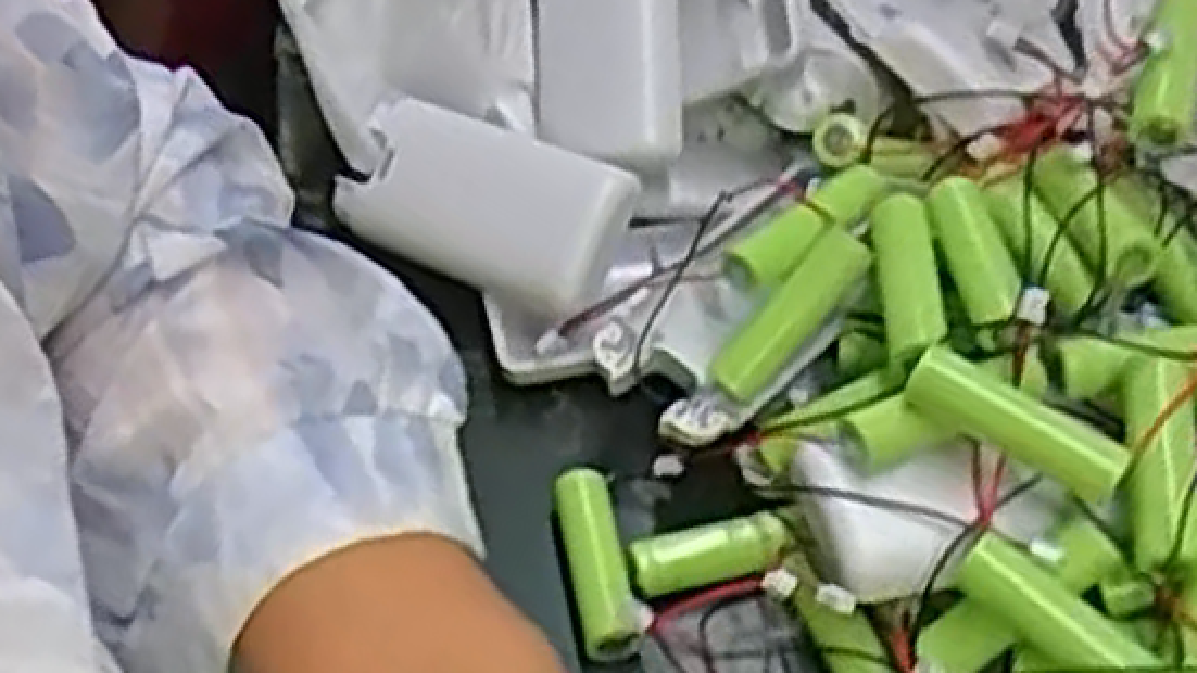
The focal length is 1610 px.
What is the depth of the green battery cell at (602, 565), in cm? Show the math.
Edge pixels: (581, 467), (622, 659)
Real size ≈ 5.0 cm
Size in pixels = sqrt((622 - 581)^2 + (659 - 467)^2) = 196 px
Depth = focal length * real size / size in pixels = 1610 * 5.0 / 196 = 41.1 cm
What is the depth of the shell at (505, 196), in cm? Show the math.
Edge pixels: (336, 178), (602, 288)
Real size ≈ 8.2 cm
Size in pixels = sqrt((602 - 336)^2 + (288 - 178)^2) = 288 px
Depth = focal length * real size / size in pixels = 1610 * 8.2 / 288 = 45.8 cm
